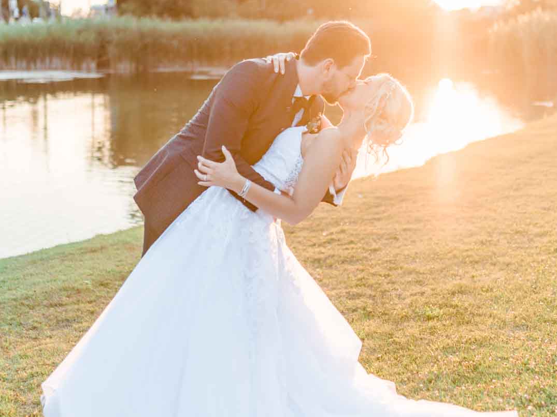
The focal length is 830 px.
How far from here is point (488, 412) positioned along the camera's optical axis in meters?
4.36

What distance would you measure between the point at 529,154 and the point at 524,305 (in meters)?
8.15

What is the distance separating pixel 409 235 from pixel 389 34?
38.1 m

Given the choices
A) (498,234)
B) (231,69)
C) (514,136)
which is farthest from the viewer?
(514,136)

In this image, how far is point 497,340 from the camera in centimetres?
560

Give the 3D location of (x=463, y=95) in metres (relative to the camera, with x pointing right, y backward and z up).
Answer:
(6.91, -31.31, 4.23)

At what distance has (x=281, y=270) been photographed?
397cm

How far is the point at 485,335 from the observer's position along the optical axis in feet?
18.7

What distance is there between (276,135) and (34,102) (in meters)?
25.9

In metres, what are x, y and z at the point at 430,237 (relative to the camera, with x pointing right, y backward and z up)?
(1.59, -8.70, -0.30)

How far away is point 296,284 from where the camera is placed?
4.04 m

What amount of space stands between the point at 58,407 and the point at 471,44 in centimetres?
4066

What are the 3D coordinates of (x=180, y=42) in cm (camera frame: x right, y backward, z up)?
(-509, -4294, 864)

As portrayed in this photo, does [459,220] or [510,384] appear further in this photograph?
[459,220]

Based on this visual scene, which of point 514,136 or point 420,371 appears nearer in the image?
point 420,371

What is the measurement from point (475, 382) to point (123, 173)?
12036 mm

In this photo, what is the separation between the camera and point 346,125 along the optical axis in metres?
3.70

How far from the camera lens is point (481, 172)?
12.6 metres

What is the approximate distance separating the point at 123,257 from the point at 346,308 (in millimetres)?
2923

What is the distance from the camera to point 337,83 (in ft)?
12.1

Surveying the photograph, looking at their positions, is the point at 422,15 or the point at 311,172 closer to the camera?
the point at 311,172

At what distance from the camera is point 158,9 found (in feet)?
187

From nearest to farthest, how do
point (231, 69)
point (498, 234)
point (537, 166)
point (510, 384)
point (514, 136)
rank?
point (231, 69) → point (510, 384) → point (498, 234) → point (537, 166) → point (514, 136)
